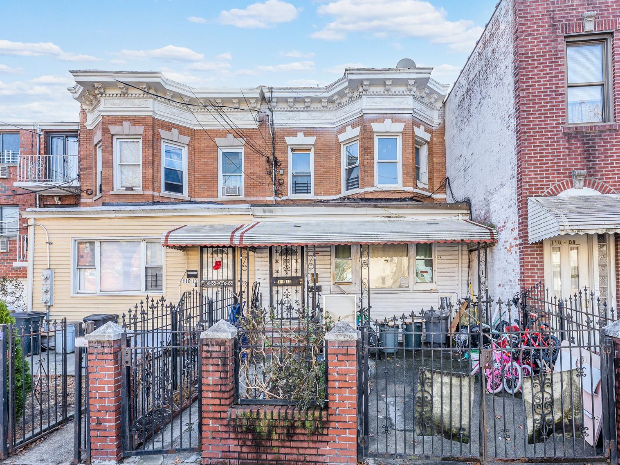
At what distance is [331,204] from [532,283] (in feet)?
19.4

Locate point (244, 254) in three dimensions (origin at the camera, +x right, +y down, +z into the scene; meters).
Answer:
(-1.92, 0.66, 12.22)

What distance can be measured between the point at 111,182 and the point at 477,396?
1233 centimetres

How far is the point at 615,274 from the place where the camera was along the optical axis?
23.5ft

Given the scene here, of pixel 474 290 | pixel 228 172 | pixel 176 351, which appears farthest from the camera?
pixel 228 172

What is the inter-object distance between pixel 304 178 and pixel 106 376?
10.3 meters

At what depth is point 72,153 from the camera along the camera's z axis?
18579mm

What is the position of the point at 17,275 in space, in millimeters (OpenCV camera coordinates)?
(-12882, 1898, 18969)

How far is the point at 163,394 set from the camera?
5694mm

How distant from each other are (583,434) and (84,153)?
16.1 meters

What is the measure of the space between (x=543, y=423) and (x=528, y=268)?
387 cm

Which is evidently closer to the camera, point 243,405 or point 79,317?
point 243,405

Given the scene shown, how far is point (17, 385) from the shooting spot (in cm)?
573

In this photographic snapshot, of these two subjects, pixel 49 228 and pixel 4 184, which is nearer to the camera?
pixel 49 228

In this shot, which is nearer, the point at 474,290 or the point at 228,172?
the point at 474,290

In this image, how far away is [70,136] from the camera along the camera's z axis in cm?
1875

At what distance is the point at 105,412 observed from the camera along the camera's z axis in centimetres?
479

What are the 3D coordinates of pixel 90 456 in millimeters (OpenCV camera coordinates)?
(-2482, 2557, 4849)

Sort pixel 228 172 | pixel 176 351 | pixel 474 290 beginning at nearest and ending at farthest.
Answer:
pixel 176 351 < pixel 474 290 < pixel 228 172

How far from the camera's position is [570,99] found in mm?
7535

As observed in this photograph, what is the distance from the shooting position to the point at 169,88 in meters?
13.2

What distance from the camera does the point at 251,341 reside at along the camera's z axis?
490 centimetres

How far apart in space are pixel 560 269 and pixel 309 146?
29.9 ft
